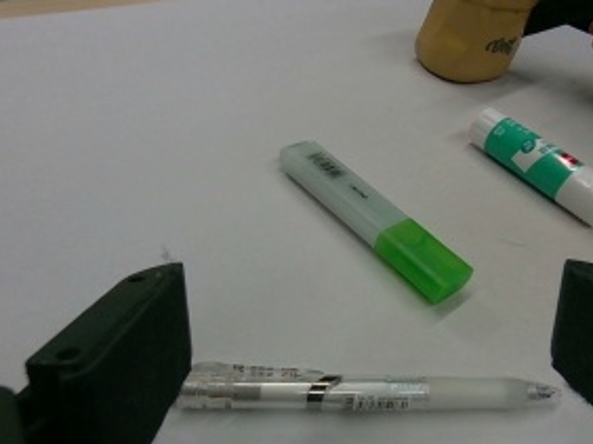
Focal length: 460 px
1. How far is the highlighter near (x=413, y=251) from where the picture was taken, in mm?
204 millimetres
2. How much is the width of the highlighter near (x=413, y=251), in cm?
2.2 centimetres
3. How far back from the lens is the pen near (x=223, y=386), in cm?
15.2 centimetres
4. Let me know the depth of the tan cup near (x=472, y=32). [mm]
347 millimetres
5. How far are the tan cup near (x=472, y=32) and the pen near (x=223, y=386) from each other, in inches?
12.7 inches
